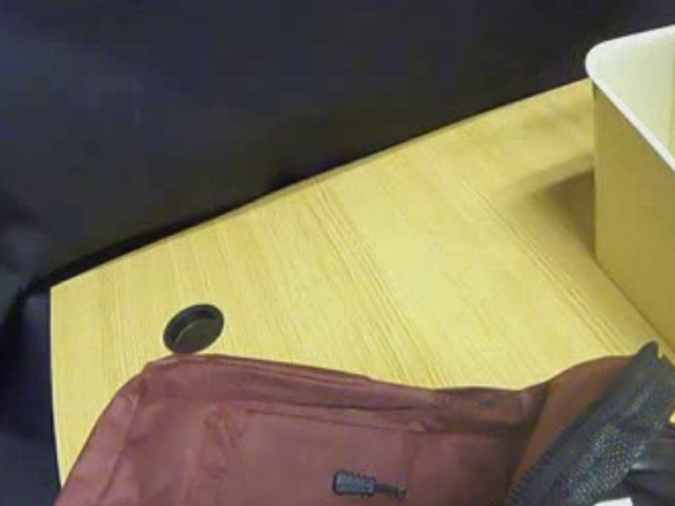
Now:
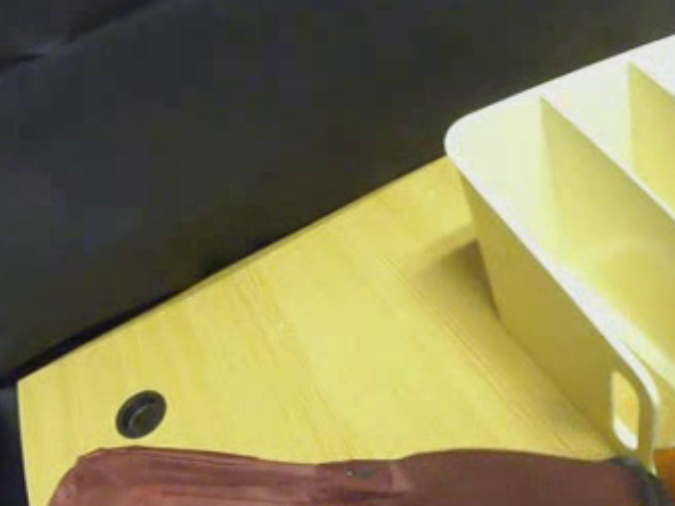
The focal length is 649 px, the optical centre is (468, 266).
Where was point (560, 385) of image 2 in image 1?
[659, 330]
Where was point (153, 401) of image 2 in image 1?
[208, 315]
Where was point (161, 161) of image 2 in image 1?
[259, 60]
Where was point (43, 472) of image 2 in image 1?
[76, 386]
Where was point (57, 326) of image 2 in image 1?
[105, 230]
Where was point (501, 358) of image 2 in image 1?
[597, 298]
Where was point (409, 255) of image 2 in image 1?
[496, 187]
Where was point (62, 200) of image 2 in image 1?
[144, 90]
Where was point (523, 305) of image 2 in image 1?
[635, 241]
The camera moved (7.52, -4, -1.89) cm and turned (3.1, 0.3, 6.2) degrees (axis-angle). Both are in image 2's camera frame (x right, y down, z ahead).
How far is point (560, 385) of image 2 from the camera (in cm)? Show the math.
In image 1: (659, 330)
Lens distortion: too large to triangulate
Estimated depth ≈ 47.9 cm
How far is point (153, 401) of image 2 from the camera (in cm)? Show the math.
In image 1: (208, 315)
Lens distortion: too large to triangulate
Estimated depth ≈ 54.7 cm
